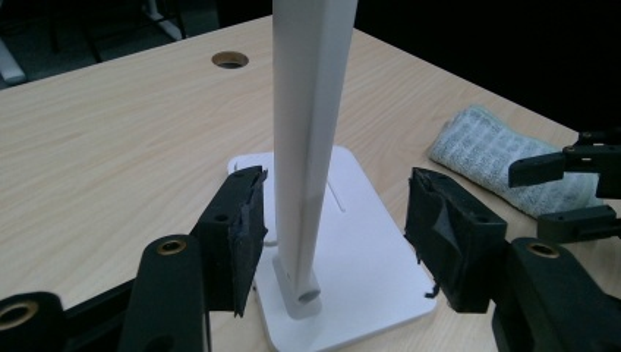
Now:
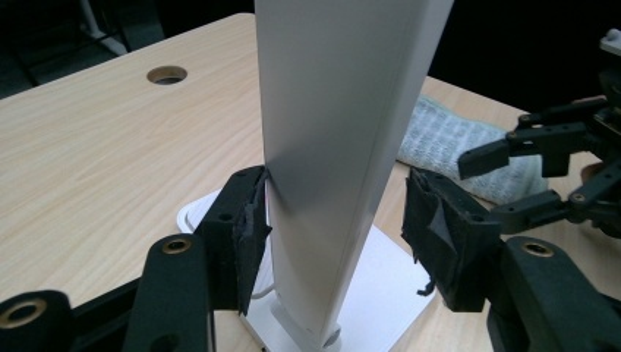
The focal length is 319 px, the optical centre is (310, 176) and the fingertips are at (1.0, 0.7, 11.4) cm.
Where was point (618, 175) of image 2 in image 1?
out of view
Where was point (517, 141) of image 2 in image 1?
[575, 157]
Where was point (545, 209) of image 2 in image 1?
[597, 222]
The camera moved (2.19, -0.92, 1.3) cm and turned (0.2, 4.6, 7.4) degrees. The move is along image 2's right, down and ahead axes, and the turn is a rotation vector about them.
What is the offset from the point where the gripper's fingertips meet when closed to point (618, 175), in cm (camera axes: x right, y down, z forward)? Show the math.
Same point in image 1: out of view, so can't triangulate
Estimated depth ≈ 19.1 cm
Right of the camera ≈ 18.6 cm
Down from the camera ≈ -0.1 cm
From the fingertips = (right, down, depth) − fingertips = (18.6, -0.1, 19.1) − (1.0, 0.7, 11.4) = (17.6, -0.8, 7.7) cm
If I closed now, would that point be between the fingertips? no
